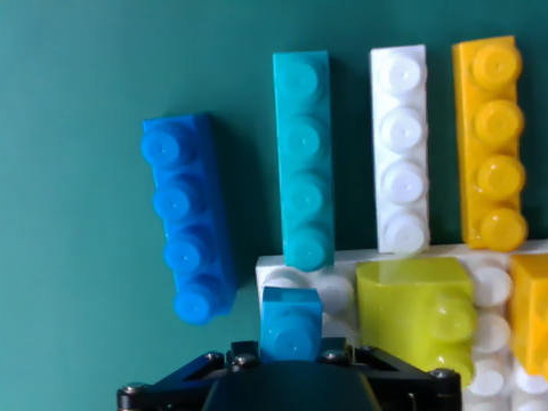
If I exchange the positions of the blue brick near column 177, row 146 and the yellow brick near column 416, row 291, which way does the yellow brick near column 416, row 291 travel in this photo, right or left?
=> Left.
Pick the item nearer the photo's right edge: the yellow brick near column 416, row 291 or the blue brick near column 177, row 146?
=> The yellow brick.
